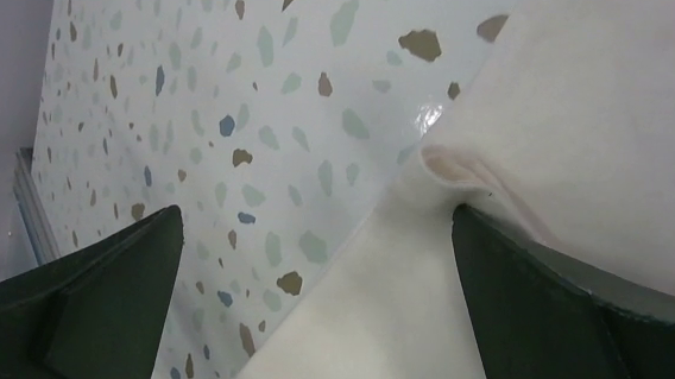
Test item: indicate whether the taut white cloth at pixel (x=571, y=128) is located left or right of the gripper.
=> right
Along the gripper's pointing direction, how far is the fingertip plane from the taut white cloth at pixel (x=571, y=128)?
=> 1.3 centimetres
